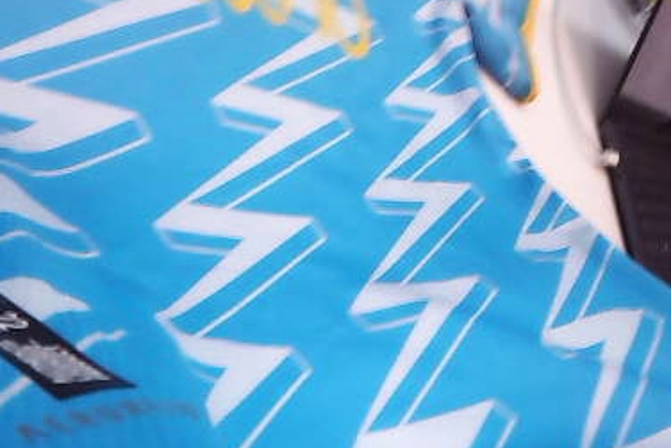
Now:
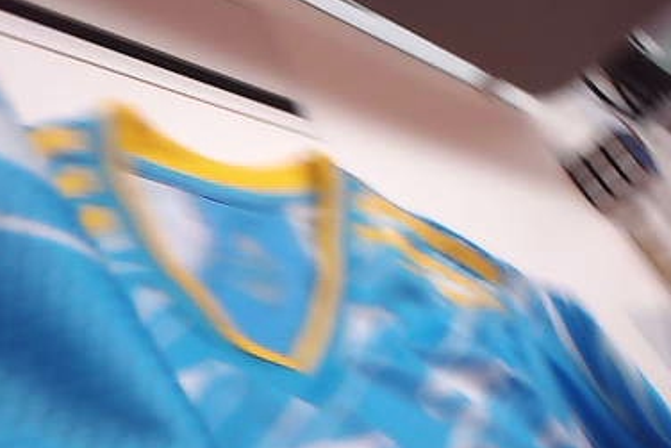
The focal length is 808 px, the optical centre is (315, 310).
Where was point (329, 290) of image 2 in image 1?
out of view
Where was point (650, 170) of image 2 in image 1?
out of view
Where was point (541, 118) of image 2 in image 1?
out of view
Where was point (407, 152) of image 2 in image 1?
out of view
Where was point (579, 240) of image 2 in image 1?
out of view
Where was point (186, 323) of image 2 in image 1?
out of view
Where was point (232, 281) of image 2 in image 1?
out of view
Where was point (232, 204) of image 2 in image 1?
out of view
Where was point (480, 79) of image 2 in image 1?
out of view
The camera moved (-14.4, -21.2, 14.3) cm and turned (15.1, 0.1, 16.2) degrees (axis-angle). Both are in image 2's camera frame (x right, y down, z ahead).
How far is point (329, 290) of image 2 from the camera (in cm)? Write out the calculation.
Same point in image 1: out of view, so can't triangulate
Depth ≈ 39.6 cm
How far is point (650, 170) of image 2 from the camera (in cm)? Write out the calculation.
Same point in image 1: out of view, so can't triangulate
Depth ≈ 77.6 cm
